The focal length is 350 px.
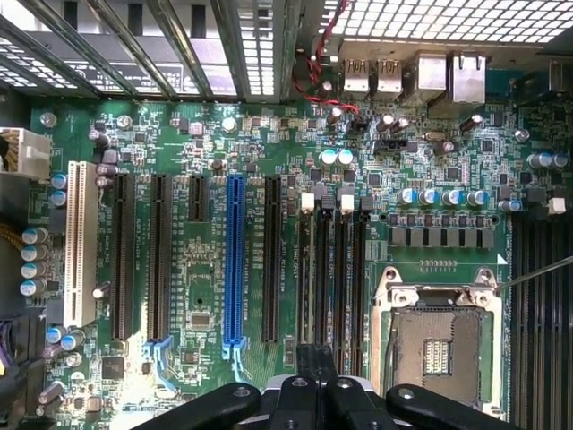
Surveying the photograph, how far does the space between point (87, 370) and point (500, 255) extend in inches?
9.59

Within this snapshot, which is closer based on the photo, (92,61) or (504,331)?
(92,61)

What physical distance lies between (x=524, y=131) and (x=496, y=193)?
1.57 inches

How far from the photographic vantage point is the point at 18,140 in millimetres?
170

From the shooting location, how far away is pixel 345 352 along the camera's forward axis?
0.20 m

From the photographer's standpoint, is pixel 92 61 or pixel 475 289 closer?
pixel 92 61

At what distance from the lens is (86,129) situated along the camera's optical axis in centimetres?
19.6

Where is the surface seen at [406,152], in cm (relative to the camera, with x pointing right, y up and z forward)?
(6.9, 3.8, 20.3)

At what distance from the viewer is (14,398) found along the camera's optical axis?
5.60 inches

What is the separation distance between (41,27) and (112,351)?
7.84 inches

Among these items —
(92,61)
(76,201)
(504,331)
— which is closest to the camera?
(92,61)

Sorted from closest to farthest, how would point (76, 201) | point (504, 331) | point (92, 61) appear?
point (92, 61) < point (76, 201) < point (504, 331)

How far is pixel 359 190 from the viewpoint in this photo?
0.20m

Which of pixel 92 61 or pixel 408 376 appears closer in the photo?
pixel 92 61

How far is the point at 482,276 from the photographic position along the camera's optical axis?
0.668 ft

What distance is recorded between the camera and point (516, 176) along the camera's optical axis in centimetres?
20.5

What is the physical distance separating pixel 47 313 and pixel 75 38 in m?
0.14

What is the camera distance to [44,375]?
0.629 feet

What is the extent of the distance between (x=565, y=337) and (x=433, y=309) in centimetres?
8.2

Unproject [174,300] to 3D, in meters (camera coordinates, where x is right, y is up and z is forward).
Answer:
(-0.063, -0.046, 0.197)

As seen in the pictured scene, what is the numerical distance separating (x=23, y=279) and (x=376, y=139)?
21.2 centimetres

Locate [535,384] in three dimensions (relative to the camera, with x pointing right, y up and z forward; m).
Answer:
(0.145, -0.096, 0.202)

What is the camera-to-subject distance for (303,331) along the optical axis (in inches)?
7.78
